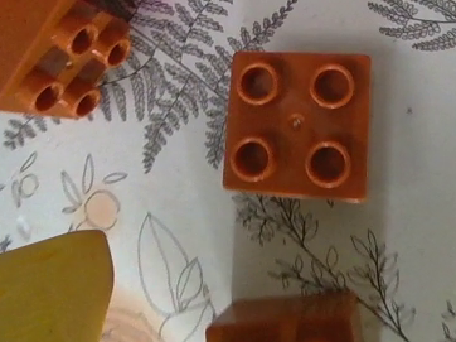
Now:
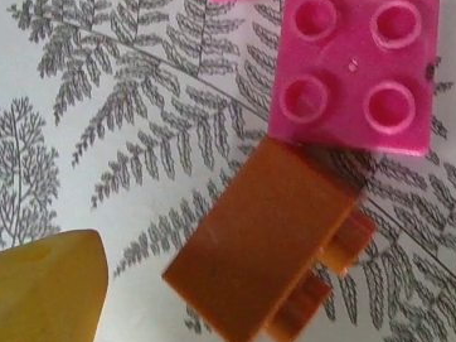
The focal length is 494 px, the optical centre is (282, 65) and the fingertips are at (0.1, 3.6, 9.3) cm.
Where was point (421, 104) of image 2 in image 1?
out of view
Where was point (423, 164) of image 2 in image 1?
out of view
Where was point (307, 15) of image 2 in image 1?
out of view
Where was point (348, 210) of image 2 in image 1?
[65, 1]
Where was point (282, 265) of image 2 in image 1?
[20, 43]
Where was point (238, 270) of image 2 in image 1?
out of view
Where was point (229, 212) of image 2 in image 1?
out of view
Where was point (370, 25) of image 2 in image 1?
out of view
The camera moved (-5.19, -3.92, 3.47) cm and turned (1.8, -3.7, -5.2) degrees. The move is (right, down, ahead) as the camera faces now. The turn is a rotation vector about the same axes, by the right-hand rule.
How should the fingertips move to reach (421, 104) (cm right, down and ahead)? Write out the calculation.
Match in image 1: out of view, so can't triangulate
Depth ≈ 9.2 cm
Right of the camera = (x − centre x) × depth ÷ focal length = (421 − 282) × 9.2 ÷ 494 = 2.6 cm
Down from the camera = (y − centre y) × depth ÷ focal length = (104 − 65) × 9.2 ÷ 494 = 0.7 cm
Offset = (right, down, depth) − fingertips = (2.6, 0.7, 9.2) − (0.1, 3.6, 9.3) = (2.5, -2.9, -0.1) cm
Between the fingers? no
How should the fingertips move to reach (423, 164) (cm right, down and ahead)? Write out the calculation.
Match in image 1: out of view, so can't triangulate
Depth ≈ 10.8 cm
Right of the camera = (x − centre x) × depth ÷ focal length = (423 − 282) × 10.8 ÷ 494 = 3.1 cm
Down from the camera = (y − centre y) × depth ÷ focal length = (164 − 65) × 10.8 ÷ 494 = 2.2 cm
Offset = (right, down, depth) − fingertips = (3.1, 2.2, 10.8) − (0.1, 3.6, 9.3) = (3.0, -1.4, 1.5) cm
Between the fingers? no
